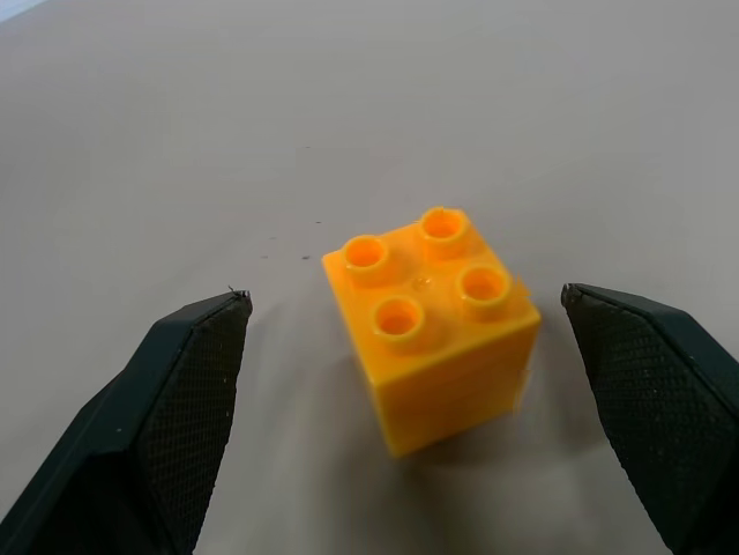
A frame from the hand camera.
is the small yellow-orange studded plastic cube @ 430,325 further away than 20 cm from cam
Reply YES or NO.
NO.
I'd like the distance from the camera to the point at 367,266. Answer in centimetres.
8.8
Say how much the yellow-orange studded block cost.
I can't tell the block's price from the photo.
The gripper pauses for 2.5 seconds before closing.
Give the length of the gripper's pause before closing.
2.5 seconds
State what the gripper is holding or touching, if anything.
The gripper doesn't appear to be holding or touching anything.
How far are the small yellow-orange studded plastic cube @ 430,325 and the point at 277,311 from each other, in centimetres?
5.1
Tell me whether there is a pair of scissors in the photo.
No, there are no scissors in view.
